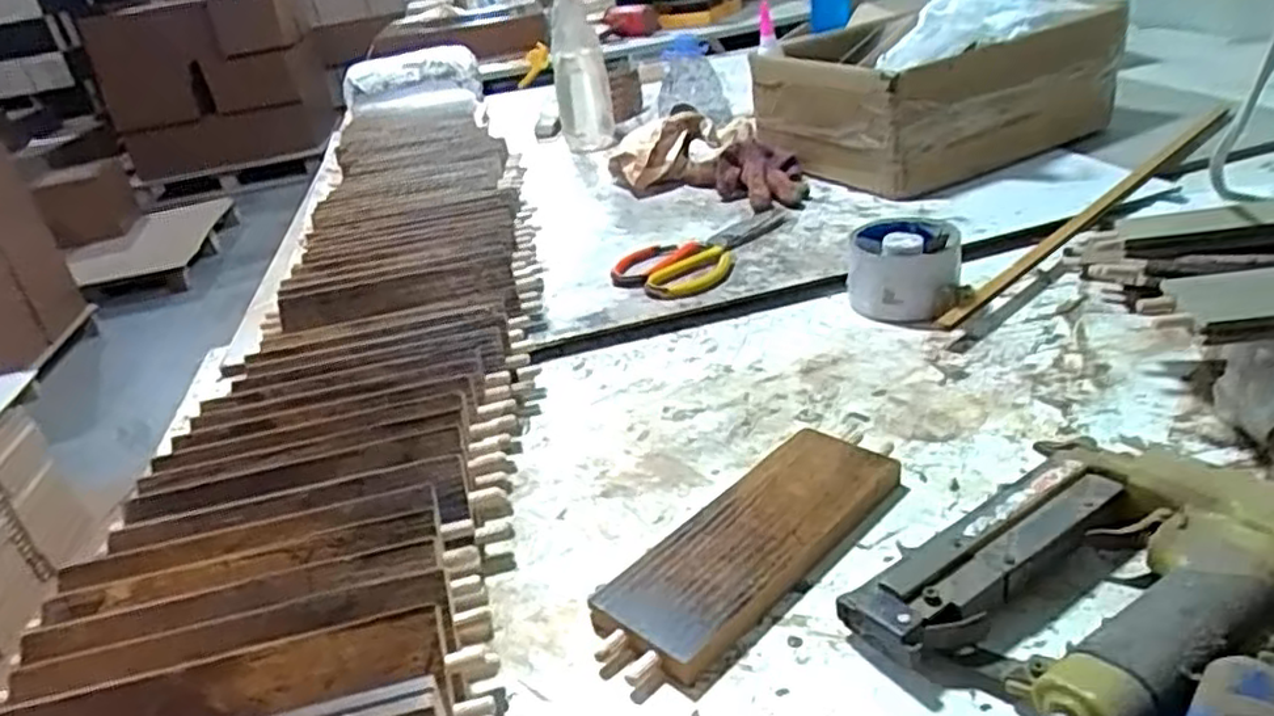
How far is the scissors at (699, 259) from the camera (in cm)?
78.5
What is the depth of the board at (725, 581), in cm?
44.0
